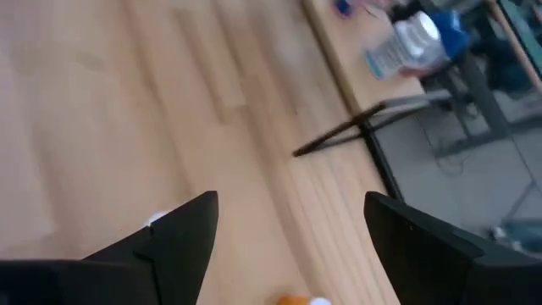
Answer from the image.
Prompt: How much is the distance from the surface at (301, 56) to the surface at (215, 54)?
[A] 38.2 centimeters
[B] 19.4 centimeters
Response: [B]

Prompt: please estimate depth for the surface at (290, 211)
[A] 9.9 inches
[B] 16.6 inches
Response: [B]

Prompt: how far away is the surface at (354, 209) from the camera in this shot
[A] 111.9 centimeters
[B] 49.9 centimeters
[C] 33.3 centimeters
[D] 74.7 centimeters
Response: [B]

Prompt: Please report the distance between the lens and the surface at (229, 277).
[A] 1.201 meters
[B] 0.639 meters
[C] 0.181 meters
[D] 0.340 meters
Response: [D]

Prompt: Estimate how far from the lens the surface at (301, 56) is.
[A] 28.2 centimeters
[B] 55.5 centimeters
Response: [B]

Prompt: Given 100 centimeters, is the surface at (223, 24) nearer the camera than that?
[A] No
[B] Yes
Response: [B]

